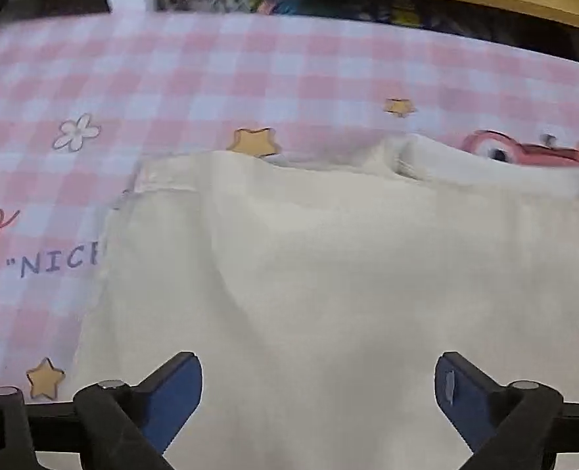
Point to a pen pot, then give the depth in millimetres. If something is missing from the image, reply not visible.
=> not visible
Quick one: depth of the spot at pixel (102, 225)? Measure in millimetres. A rough figure will do. Leave out the unit.
=> 272
pink checked tablecloth visible? Return a boolean.
=> True
